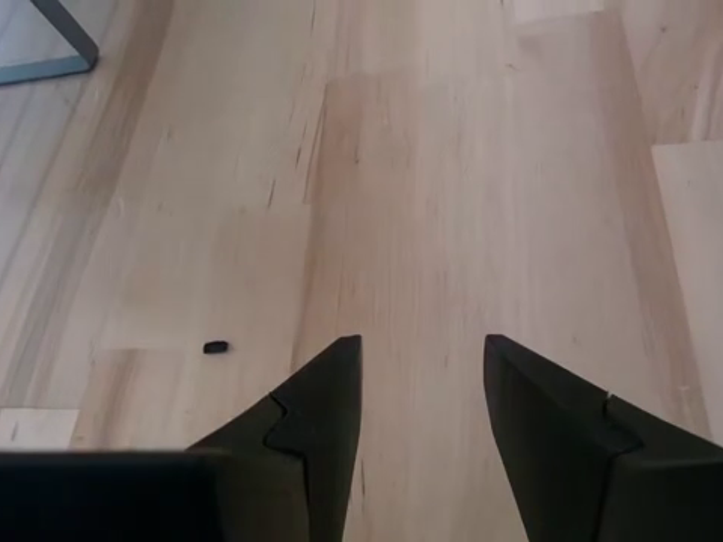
1. Looking at this photo, what's the depth of the point at (543,137)?
approx. 0.200 meters
2. What depth would a depth sensor at the camera report for the point at (160,133)?
approx. 0.266 meters
3. Tell me if the point at (192,225) is beyond 0.1 meters from the camera. Return a boolean.
true
4. Depth estimate for the point at (648,374), please.
approx. 0.153 meters
5. How far away does the point at (267,146) sit from the point where this was shot?
approx. 0.240 meters
6. closer to camera: the point at (579,134) or the point at (413,402)?
the point at (413,402)
